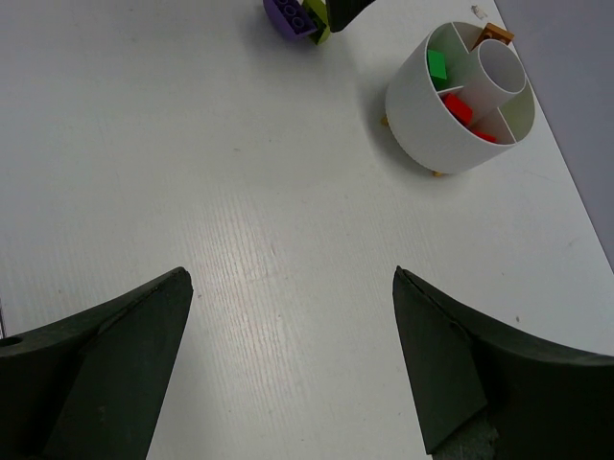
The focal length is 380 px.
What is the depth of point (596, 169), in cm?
53.1
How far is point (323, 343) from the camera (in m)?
0.346
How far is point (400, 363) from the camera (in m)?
0.371
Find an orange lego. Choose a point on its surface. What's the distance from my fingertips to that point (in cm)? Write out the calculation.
Where the fingertips would meet: pixel (291, 277), depth ~ 14.9 cm
Orange lego: pixel (494, 36), depth ~ 40.2 cm
Forward = object depth - fingertip depth = 40.2 - 14.9 = 25.3 cm
Right of the fingertips ~ 20.9 cm
Down from the fingertips ~ -23.2 cm
Straight-line distance = sqrt(forward**2 + right**2 + down**2) = sqrt(25.3**2 + 20.9**2 + (-23.2)**2) = 40.2 cm
